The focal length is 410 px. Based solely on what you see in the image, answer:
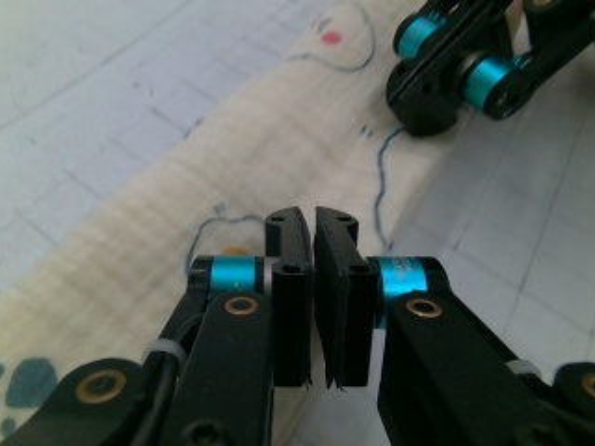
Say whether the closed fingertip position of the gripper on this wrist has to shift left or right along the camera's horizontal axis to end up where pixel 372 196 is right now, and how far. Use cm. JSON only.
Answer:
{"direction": "right", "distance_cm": 2.0}

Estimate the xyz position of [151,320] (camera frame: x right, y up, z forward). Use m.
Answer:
(-0.031, -0.021, 0.084)

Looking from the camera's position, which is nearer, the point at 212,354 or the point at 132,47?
the point at 212,354

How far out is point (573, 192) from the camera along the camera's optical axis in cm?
16.7

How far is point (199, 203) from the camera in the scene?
97 millimetres

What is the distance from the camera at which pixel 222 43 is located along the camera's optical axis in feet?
0.578

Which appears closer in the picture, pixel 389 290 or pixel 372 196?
pixel 389 290

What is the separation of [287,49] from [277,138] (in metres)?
0.088

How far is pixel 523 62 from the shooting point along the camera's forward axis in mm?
125

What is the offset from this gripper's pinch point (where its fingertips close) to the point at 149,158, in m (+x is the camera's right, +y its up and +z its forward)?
(-0.054, 0.030, 0.025)

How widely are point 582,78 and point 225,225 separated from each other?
0.670 feet

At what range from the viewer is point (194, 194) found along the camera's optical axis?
9.8 centimetres

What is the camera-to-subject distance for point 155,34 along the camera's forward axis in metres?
0.172

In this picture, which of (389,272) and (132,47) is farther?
(132,47)

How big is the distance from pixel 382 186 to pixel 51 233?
102 mm

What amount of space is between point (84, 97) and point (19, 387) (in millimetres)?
113

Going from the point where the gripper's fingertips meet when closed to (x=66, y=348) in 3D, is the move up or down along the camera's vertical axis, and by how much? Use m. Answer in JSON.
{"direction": "down", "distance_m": 0.018}

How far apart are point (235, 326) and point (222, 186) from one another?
0.046 meters

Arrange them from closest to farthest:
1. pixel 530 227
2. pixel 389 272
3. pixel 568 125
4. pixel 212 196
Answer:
pixel 389 272
pixel 212 196
pixel 530 227
pixel 568 125

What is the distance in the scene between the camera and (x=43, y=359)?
0.248 feet

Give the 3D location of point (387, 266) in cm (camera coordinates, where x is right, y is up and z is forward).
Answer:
(1.7, -0.8, 7.8)

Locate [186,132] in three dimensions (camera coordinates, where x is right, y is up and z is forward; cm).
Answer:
(-4.1, 3.4, 14.8)

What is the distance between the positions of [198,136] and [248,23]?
106 mm

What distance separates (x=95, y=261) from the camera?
0.085 metres

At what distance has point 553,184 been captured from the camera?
16.8 cm

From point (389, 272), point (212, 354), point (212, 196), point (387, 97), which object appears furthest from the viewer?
point (387, 97)

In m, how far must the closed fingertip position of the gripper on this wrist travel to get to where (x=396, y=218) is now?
0.029
